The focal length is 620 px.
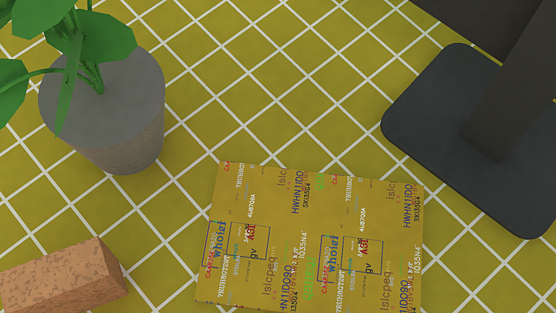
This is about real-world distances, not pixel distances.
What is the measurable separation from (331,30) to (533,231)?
34.0 cm

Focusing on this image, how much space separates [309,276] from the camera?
0.643 m

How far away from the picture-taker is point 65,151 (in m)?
0.708

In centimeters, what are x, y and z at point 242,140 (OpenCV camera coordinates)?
(-4.1, -1.8, 71.7)

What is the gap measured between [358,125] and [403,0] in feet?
0.638

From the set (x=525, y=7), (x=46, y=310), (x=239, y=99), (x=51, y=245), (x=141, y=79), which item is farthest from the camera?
(x=239, y=99)

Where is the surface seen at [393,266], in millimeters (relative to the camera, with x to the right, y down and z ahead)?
(122, 116, 648)

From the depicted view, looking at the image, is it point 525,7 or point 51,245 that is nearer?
point 525,7

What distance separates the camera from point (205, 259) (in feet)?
2.127

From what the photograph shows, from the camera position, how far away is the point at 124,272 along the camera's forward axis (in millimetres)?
652

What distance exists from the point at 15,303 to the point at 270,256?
249 millimetres

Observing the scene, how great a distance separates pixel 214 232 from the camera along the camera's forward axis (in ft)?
2.168

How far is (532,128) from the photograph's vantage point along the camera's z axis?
0.717 m

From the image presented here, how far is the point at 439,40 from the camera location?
779mm

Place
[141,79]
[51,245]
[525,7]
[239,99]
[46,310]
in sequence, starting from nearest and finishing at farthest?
[525,7] < [46,310] < [141,79] < [51,245] < [239,99]

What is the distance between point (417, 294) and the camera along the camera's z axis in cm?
63.7

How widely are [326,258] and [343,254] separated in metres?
0.019

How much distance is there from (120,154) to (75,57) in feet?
0.462

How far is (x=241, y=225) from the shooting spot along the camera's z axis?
665 mm

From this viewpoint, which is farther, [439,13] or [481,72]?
[481,72]

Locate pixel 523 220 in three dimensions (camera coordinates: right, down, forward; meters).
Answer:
(0.267, 0.069, 0.671)

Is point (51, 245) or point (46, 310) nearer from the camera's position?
point (46, 310)

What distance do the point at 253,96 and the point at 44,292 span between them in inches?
12.75
